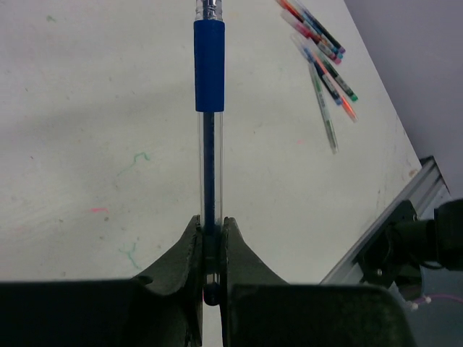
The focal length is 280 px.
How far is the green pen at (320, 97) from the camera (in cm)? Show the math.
Physical size ≈ 15.4 cm
Endpoints: (311, 62), (336, 152)
Apparent size = sqrt((336 - 311)^2 + (152 - 62)^2) = 93 px
Depth = focal length * physical size / apparent size = 280 * 15.4 / 93 = 46.4 cm
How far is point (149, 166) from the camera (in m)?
0.271
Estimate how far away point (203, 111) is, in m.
0.092
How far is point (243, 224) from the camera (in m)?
0.314
